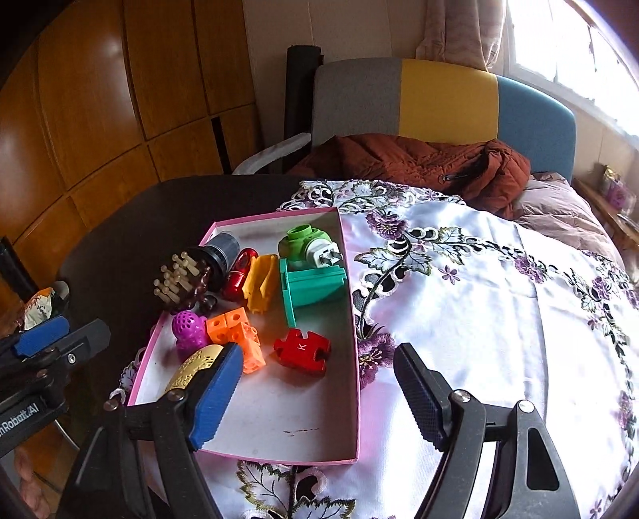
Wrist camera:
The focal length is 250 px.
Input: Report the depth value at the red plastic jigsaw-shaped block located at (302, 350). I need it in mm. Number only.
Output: 191
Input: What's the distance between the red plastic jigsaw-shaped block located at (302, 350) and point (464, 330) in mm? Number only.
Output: 157
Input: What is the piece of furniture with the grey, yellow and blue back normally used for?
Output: Sitting on
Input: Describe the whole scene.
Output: A shallow white box with pink edges holds a mix of small colourful plastic pieces and other parts, and it rests on a table partly covered by a white cloth with embroidered flowers. Black gripper jaws reach in from the bottom of the view. Behind the table are a chair with a grey, yellow and blue back, a rust-coloured jacket, wooden panelling and a bright window.
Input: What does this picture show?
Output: Black grippers near a pink-edged box of small colourful objects on a table with a flowery white cloth, in a room with a window and wooden panels.
